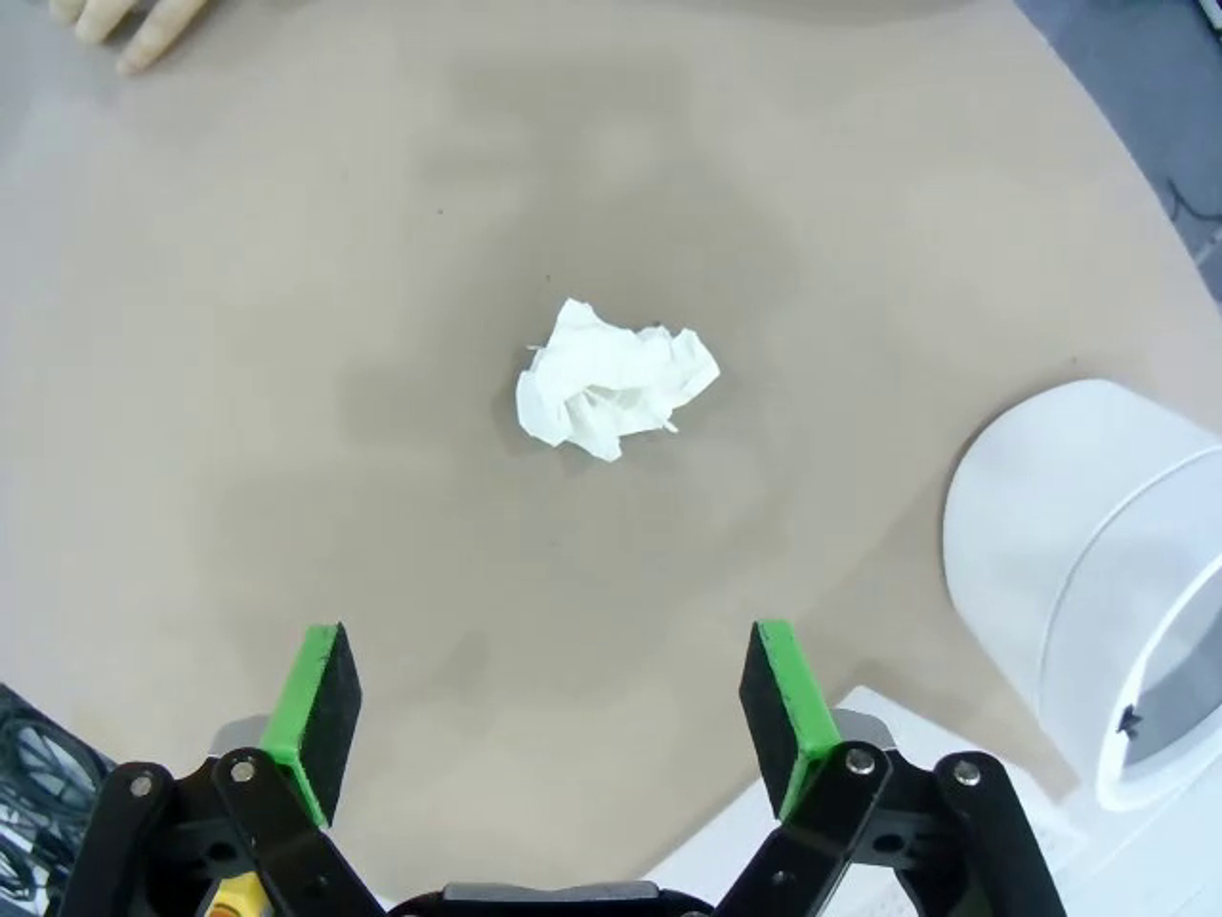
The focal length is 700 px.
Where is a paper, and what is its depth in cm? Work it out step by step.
Location: (615, 375)
Edge pixels: (529, 361), (684, 405)
Size in pixels = sqrt((684 - 529)^2 + (405 - 361)^2) = 161 px
True size: about 5.9 cm
Distance = focal length * true size / size in pixels = 700 * 5.9 / 161 = 25.7 cm
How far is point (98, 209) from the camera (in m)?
0.210
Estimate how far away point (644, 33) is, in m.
0.206
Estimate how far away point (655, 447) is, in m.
0.271
